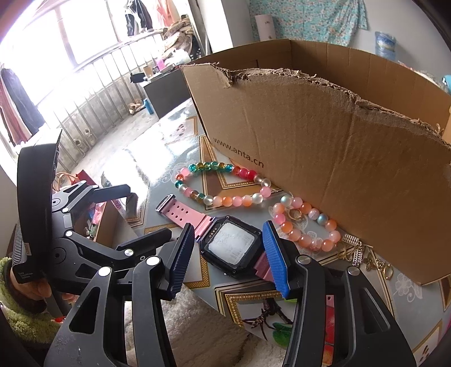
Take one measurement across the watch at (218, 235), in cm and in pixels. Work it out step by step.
Real size: about 3.8 cm
Opposite edges: (207, 261), (228, 215)
Size in the image = sqrt((228 - 207)^2 + (261 - 215)^2) = 51 px
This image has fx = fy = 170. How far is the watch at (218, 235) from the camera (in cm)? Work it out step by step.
Distance = focal length * real size / size in the image = 170 * 3.8 / 51 = 12.7 cm
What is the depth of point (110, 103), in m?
1.744
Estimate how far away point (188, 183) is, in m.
0.183
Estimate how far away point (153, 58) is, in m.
1.903
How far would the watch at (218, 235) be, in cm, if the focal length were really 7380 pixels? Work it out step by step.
Distance = focal length * real size / size in the image = 7380 * 3.8 / 51 = 549.9 cm
